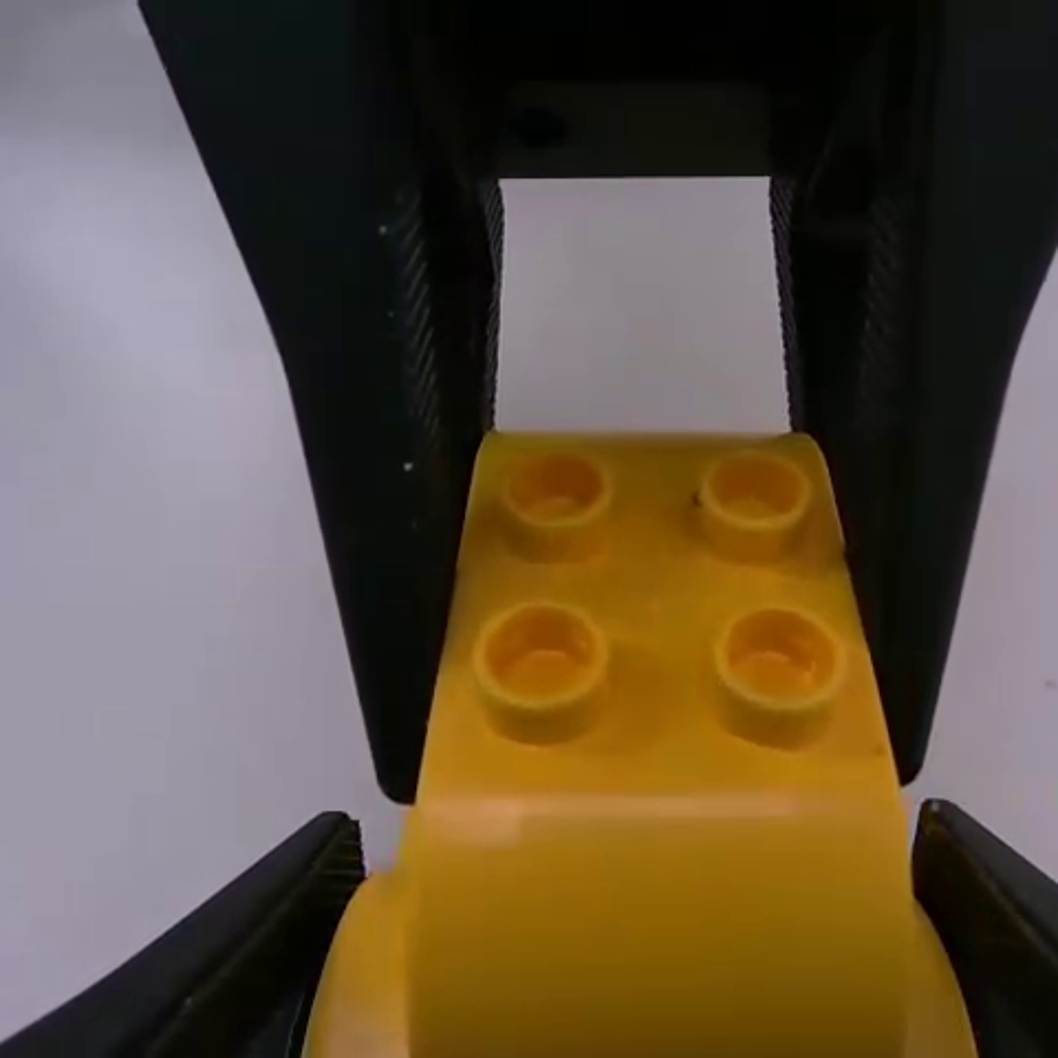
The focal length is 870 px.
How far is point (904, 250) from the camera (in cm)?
6.0
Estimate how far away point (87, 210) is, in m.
0.224
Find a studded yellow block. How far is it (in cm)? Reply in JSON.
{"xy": [655, 849], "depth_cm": 5.6}
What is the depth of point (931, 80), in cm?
5.6
